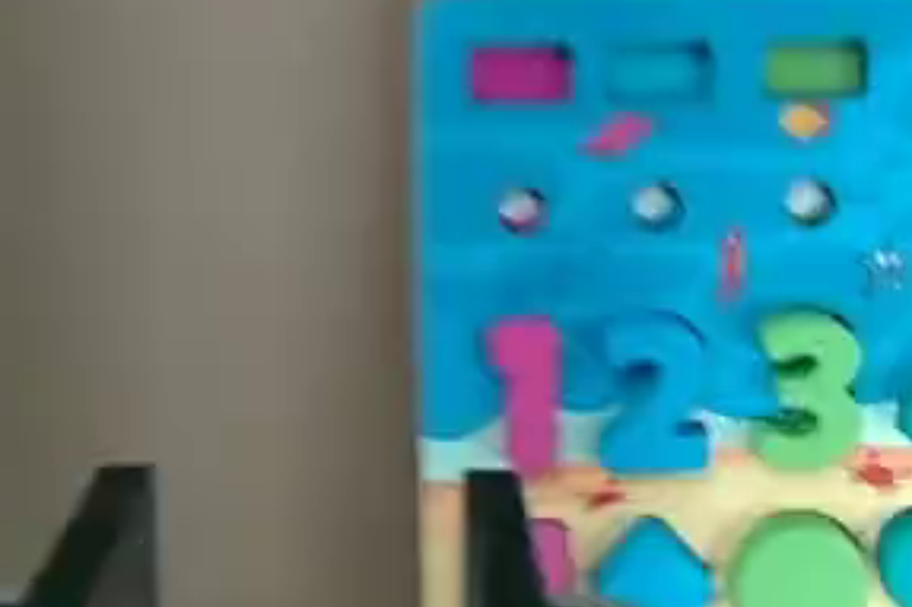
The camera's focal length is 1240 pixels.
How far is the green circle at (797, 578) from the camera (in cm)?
30.8
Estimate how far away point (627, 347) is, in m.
0.298
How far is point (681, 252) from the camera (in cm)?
29.9
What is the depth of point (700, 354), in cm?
29.8
